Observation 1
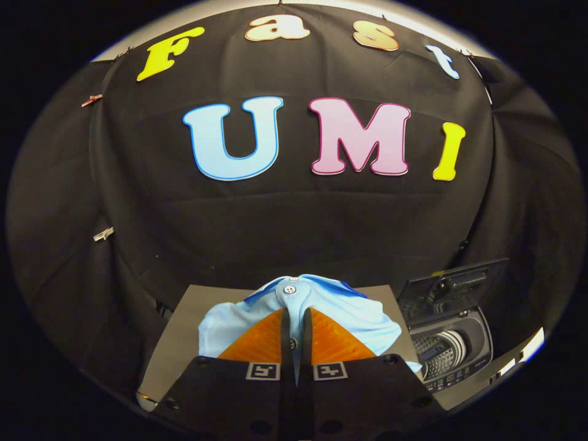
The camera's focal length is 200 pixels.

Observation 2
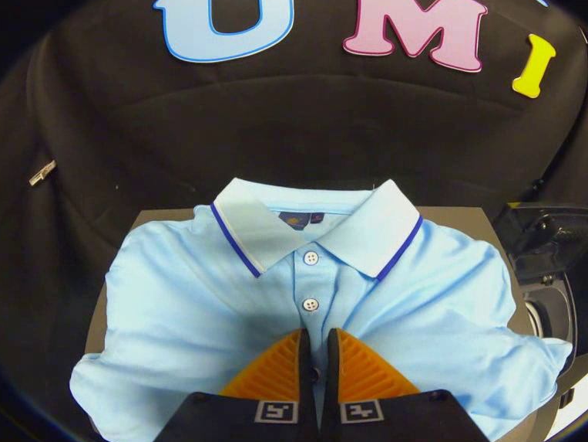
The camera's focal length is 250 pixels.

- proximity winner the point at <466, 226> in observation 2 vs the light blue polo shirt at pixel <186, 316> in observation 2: The light blue polo shirt at pixel <186, 316> in observation 2
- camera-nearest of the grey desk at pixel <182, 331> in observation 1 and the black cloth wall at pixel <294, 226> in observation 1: The grey desk
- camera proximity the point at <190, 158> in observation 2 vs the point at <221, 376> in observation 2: The point at <221, 376> in observation 2
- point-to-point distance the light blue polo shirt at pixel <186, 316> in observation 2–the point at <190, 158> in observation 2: 60.2cm
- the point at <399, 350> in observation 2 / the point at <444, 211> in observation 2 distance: 17.8cm
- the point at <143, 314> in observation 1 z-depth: 73.3cm
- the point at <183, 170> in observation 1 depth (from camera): 60.8cm
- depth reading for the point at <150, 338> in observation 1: 70.1cm
